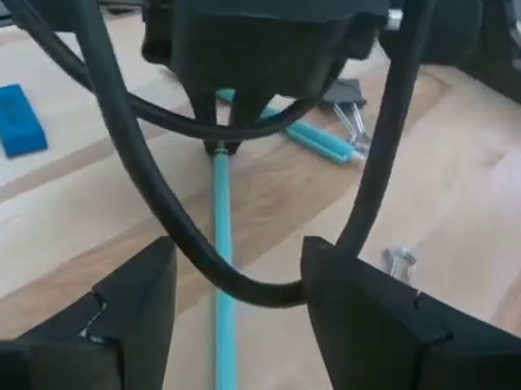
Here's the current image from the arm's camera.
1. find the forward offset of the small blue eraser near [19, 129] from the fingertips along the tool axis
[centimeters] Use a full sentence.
Along where the gripper points, the separation between its tips and the small blue eraser near [19, 129] is 8.4 cm.
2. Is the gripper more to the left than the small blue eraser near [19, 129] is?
no
